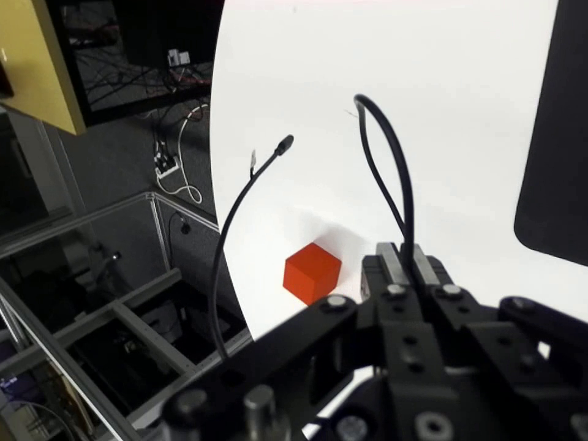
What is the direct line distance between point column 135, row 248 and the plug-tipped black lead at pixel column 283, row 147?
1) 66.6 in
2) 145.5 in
2)
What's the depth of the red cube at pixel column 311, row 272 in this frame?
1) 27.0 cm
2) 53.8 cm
2)
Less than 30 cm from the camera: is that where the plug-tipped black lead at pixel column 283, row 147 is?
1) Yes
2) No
2)
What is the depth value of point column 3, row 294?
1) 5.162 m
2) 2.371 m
2)
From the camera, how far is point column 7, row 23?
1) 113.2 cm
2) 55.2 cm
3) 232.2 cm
1)
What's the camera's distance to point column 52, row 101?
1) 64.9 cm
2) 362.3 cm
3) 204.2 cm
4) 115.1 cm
4)
